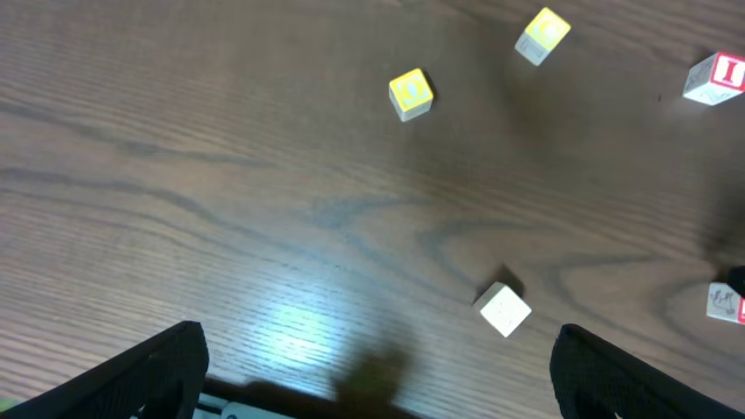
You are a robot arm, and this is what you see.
Seen from the gripper's frame, the fingertips reach the block seen at (715, 83) by moving 11.3 in right, 1.1 in up and 10.3 in forward.
